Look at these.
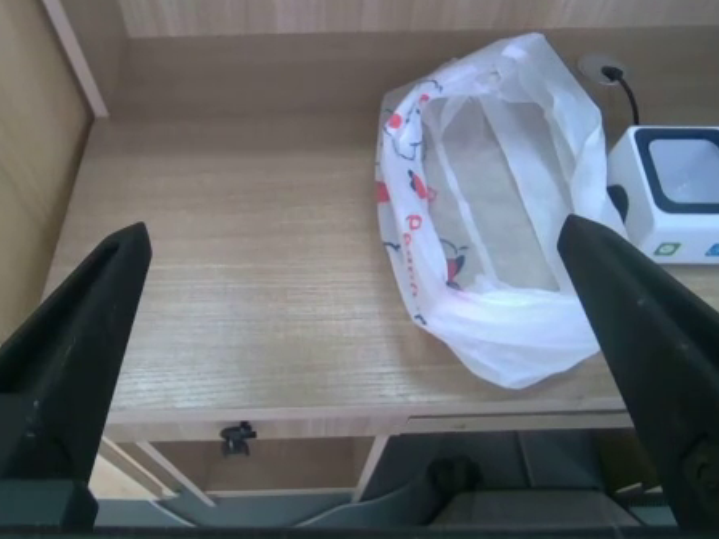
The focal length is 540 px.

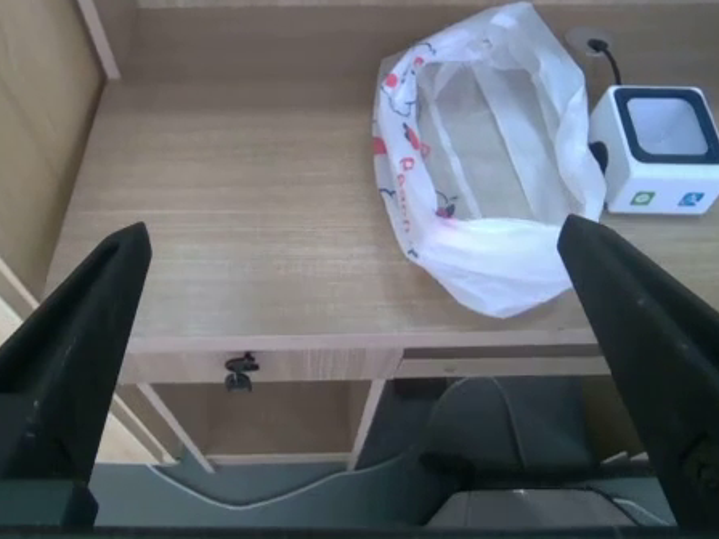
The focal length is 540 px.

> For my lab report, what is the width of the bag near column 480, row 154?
8.1 inches.
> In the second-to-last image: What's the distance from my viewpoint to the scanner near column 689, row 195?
17.8 inches.
